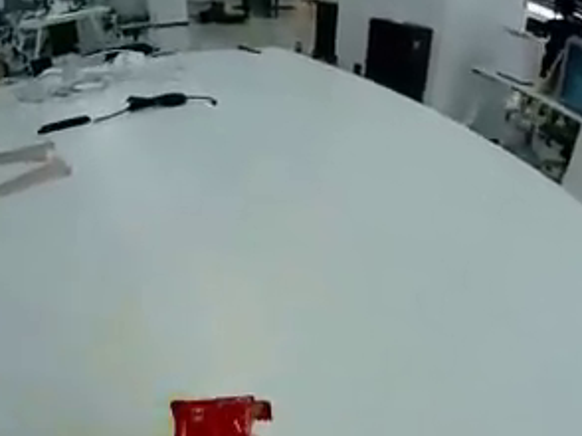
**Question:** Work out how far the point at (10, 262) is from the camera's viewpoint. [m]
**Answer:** 0.430 m or so.

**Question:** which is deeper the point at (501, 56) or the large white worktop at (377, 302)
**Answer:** The point at (501, 56), I'd say.

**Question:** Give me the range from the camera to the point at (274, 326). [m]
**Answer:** That's 0.401 m.

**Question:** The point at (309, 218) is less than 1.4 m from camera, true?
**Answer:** yes

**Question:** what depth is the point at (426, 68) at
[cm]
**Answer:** Around 253.5 cm.

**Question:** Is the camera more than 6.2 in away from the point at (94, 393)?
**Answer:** yes

